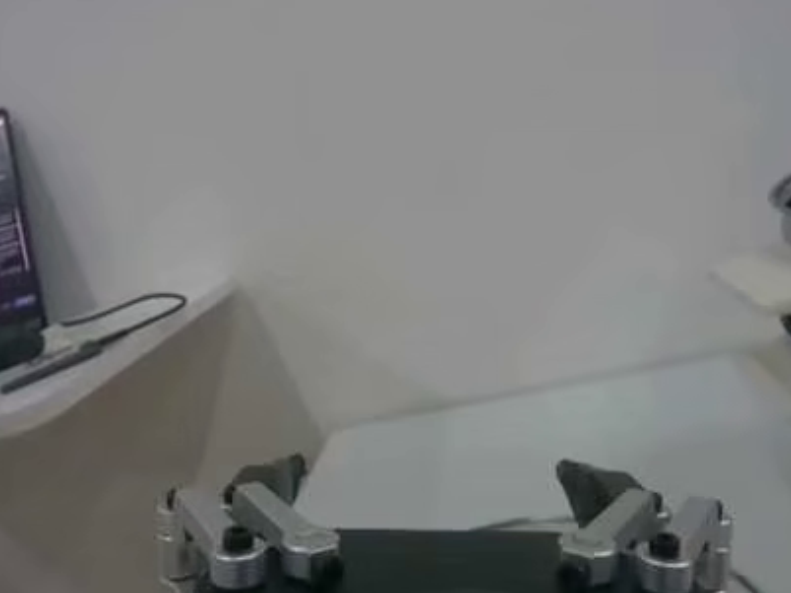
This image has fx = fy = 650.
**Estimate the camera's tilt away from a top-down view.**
76°

